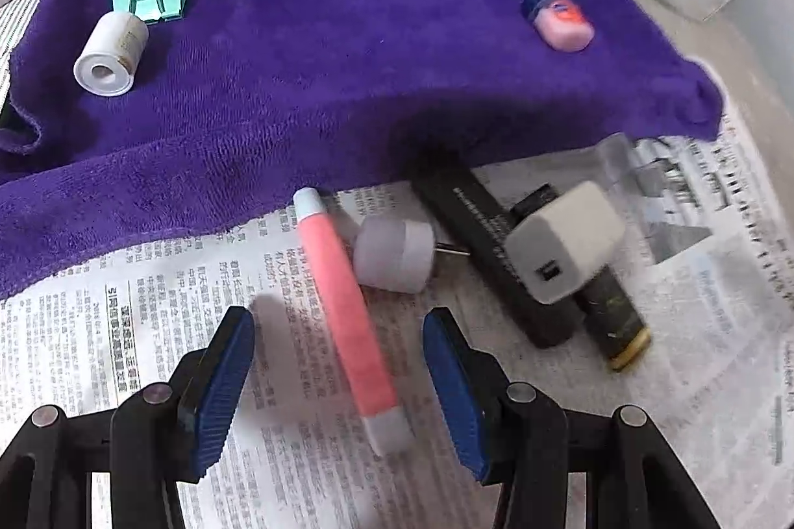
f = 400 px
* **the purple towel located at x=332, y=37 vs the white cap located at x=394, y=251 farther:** purple towel
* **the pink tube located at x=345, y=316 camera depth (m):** 0.11
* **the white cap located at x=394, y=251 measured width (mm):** 25
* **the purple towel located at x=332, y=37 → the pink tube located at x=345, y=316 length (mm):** 128
